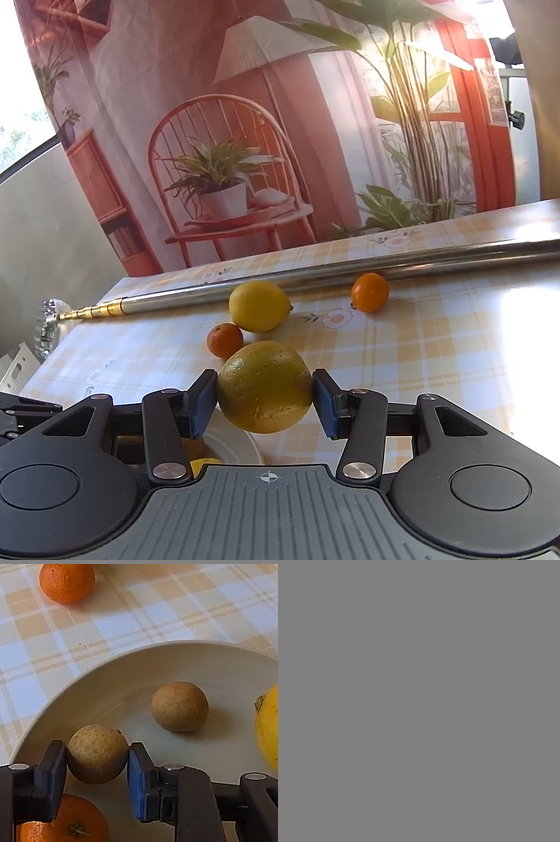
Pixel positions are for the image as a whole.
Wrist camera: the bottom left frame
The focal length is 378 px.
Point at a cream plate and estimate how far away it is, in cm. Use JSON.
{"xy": [201, 658], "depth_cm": 20.0}
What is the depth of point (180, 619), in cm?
25.5
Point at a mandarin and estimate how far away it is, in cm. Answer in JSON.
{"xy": [63, 829], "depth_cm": 12.8}
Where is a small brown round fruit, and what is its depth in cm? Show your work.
Location: (95, 753)
Edges: (88, 783), (104, 726)
Size in the image = sqrt((104 - 88)**2 + (783 - 726)**2) = 59 px
Real size ~ 2.2 cm
Depth = focal length * real size / size in the image = 378 * 2.2 / 59 = 14.1 cm
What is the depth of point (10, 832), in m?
0.070
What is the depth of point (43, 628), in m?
0.245
